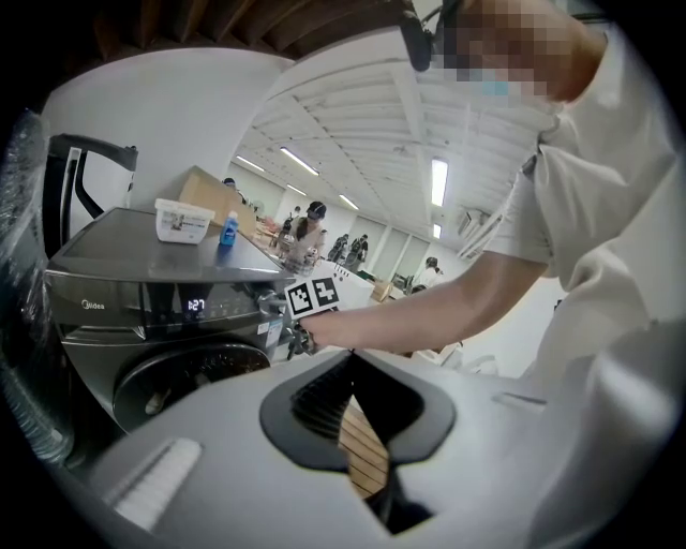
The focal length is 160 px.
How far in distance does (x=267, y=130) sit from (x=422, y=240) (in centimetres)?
502.3

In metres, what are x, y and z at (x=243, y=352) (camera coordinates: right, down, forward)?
(-0.268, 0.208, 0.356)

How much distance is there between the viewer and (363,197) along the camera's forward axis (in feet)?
15.724

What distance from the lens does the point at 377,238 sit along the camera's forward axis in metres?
4.832

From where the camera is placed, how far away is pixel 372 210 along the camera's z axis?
15.920 ft

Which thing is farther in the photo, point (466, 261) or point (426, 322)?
point (466, 261)

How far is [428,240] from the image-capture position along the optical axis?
455.4cm

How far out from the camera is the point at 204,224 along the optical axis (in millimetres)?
363

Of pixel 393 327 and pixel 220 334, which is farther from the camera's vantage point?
pixel 220 334

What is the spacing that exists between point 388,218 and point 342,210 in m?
1.515

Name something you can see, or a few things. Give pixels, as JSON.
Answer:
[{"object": "washing machine", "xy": [161, 312]}]

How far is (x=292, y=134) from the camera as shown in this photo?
2695 millimetres

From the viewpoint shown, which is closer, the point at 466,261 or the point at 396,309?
the point at 396,309

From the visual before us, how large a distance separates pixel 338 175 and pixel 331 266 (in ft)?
8.349

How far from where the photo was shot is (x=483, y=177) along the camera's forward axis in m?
1.605

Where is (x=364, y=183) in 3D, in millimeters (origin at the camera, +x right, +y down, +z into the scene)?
(482, -2320, 3896)

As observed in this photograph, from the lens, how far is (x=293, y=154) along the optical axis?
3.131 metres

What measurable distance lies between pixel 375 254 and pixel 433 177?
312.0 cm
